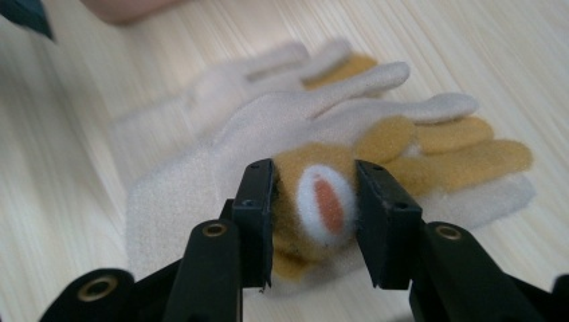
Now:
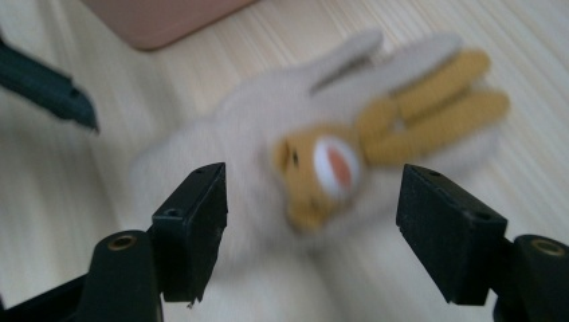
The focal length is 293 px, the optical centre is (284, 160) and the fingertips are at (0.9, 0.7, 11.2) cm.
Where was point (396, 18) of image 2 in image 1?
[329, 14]
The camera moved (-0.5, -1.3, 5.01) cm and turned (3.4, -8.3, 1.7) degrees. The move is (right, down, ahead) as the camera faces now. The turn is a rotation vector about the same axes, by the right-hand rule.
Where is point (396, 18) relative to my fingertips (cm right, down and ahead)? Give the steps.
Same point in image 1: (329, 14)
Lens distortion: small
With the camera's turn undone = (329, 14) rotated by (-3.4, 8.3, -1.7) degrees = (368, 29)
Parallax in x = 368 - 396 = -28 px
Pixels from centre = 368 - 284 = 84 px
Depth = (focal length * move right - pixels from centre * move ahead) / parallax = (293 * (-0.5) - 84 * 5.01) / (-28) = (-146.5 - 420.84) / (-28) = -567.34 / (-28) = 20.3 cm
Right of the camera ≈ 7.8 cm
Down from the camera ≈ -10.0 cm
From the fingertips = (right, down, depth) - fingertips = (7.8, -10.0, 20.3) - (0.9, 0.7, 11.2) = (6.9, -10.7, 9.1) cm
Would the fingertips close on that exact spot? no
